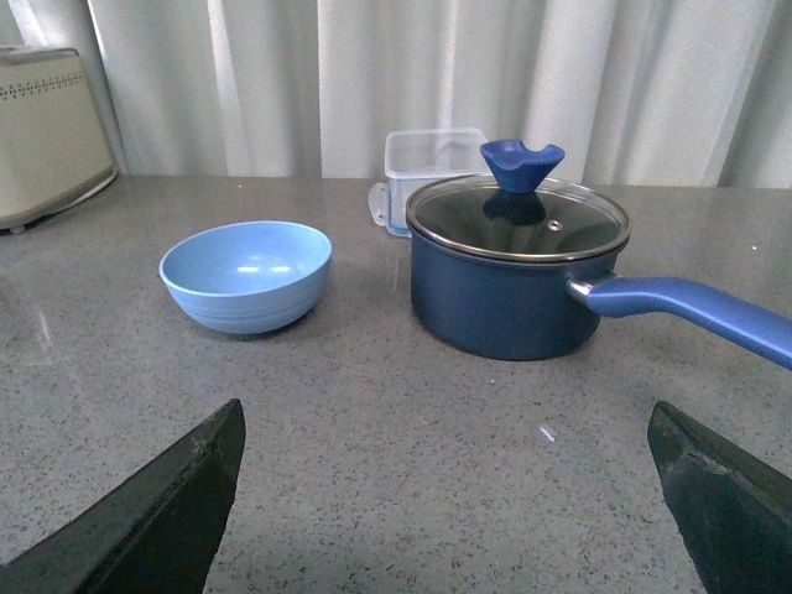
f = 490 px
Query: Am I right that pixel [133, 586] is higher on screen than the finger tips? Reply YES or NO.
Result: NO.
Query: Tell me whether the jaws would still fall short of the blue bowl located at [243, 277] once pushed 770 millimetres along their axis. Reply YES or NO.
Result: NO.
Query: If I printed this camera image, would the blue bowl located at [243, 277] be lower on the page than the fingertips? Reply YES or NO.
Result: NO.
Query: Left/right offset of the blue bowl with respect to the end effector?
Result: 149 millimetres to the left.
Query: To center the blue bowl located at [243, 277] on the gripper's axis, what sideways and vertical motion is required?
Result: 149 millimetres to the left; 135 millimetres down.
